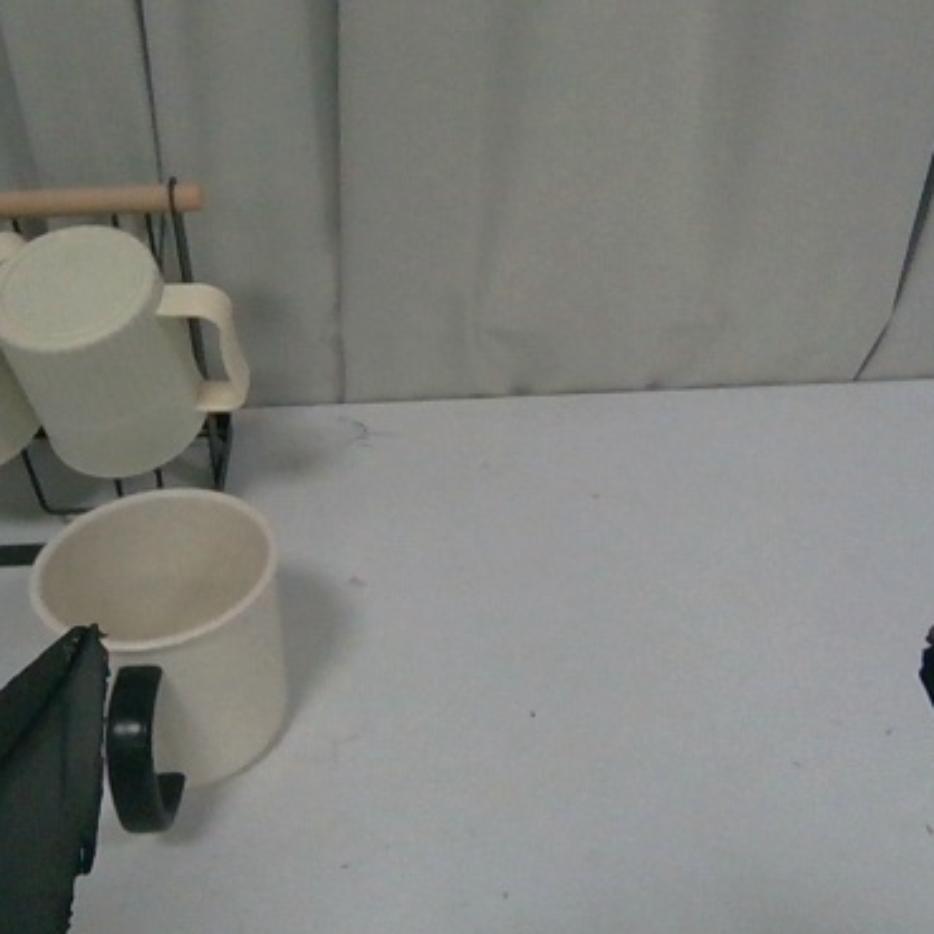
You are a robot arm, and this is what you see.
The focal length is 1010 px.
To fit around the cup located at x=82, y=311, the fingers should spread 0.09 meters.
